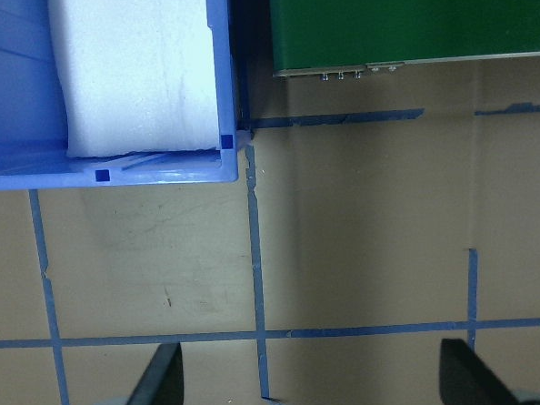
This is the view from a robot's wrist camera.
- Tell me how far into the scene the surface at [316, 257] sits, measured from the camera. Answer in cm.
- 47.0 centimetres
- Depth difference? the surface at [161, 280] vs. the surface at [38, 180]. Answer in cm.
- 16.2 centimetres
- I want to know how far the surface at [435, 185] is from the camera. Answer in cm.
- 45.0 centimetres
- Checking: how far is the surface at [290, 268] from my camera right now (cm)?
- 47.3 centimetres
